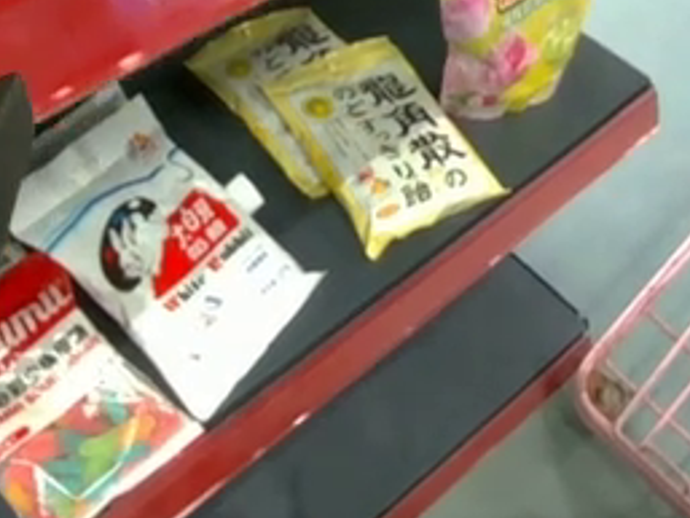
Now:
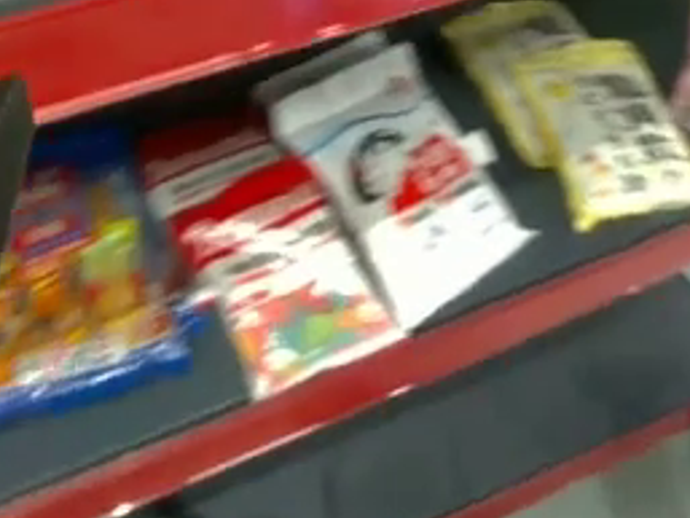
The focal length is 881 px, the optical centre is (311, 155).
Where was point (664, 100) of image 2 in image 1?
[432, 94]
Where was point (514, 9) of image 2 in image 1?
[260, 26]
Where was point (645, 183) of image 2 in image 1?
[430, 190]
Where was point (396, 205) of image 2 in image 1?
[161, 284]
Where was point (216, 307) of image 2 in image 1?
out of view
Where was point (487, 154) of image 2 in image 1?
[253, 199]
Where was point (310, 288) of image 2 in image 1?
[80, 407]
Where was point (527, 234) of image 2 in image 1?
[315, 278]
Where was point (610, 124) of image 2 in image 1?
[382, 133]
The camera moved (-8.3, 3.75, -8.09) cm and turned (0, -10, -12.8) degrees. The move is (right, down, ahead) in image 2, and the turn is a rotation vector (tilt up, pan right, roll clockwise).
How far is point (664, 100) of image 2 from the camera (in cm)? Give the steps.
Same point in image 1: (432, 94)
Lens distortion: small
With the camera's turn undone = (432, 94) rotated by (0, 10, 12.8) degrees = (604, 139)
Shift in x = 604 − 664 = -60 px
Pixels from centre = 604 − 311 = 293 px
Depth = (focal length × move right − pixels from centre × move ahead) ÷ shift = (881 × (-8.3) − 293 × (-8.09)) ÷ (-60) = (-7312.3 − (-2370.37)) ÷ (-60) = -4941.93 ÷ (-60) = 82.4 cm
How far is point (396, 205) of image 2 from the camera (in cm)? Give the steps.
Same point in image 1: (161, 284)
Lens distortion: small
With the camera's turn undone = (161, 284) rotated by (0, 10, 12.8) degrees = (291, 263)
Shift in x = 291 − 396 = -105 px
Pixels from centre = 291 − 311 = -20 px
Depth = (focal length × move right − pixels from centre × move ahead) ÷ shift = (881 × (-8.3) − (-20) × (-8.09)) ÷ (-105) = (-7312.3 − 161.8) ÷ (-105) = -7474.1 ÷ (-105) = 71.2 cm
